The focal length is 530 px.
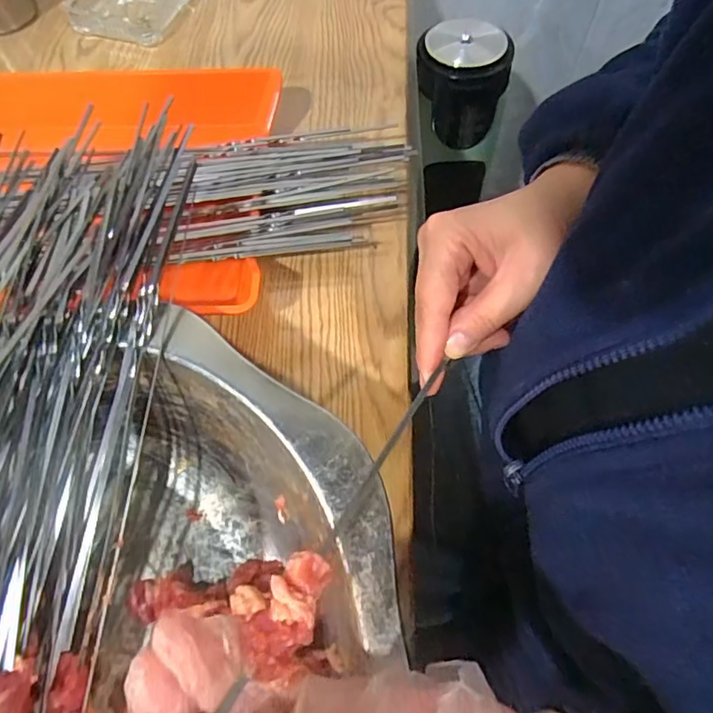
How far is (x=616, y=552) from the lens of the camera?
0.227 metres

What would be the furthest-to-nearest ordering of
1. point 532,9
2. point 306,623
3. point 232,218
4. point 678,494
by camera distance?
1. point 532,9
2. point 232,218
3. point 306,623
4. point 678,494

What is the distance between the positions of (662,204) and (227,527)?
0.283m

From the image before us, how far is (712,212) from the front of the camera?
18.7cm

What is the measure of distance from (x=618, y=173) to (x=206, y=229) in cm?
27.9

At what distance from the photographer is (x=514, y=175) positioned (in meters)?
0.975

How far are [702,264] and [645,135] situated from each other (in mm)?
74

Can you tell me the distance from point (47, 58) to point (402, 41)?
0.378 metres

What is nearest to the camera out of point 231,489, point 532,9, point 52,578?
point 52,578

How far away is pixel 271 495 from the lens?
314 millimetres

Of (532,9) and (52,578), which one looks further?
(532,9)

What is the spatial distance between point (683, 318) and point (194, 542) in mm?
280

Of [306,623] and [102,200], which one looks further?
[102,200]

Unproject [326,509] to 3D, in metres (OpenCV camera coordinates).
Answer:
(-0.015, 0.068, 0.270)

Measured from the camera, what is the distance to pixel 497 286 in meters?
0.279

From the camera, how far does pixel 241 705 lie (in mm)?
213

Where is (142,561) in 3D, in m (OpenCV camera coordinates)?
(-0.122, 0.111, 0.329)

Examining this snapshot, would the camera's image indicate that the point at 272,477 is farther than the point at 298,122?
No

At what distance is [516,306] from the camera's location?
27.9cm

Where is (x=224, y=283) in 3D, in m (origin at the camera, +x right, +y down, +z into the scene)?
(-0.098, -0.058, 0.388)

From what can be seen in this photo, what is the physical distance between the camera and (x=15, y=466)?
0.947 feet

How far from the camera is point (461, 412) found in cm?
45.9

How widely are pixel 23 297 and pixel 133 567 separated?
0.545ft
